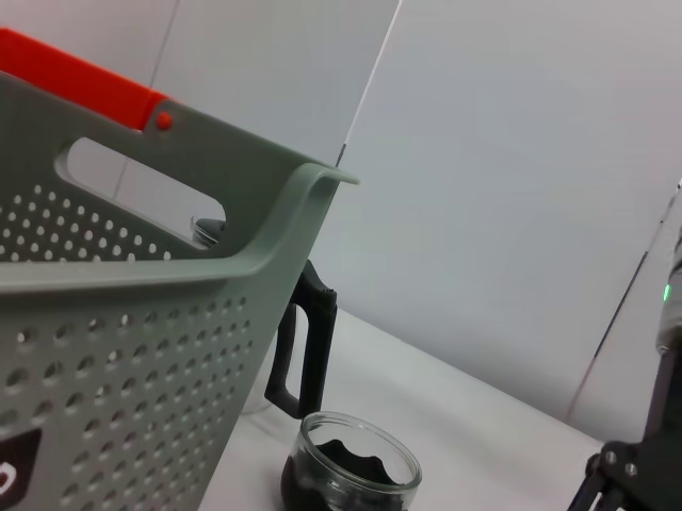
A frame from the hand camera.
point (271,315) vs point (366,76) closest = point (271,315)
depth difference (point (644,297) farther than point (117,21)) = 28.6 cm
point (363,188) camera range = 86.6 cm
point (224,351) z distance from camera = 23.5 cm
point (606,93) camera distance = 75.7 cm
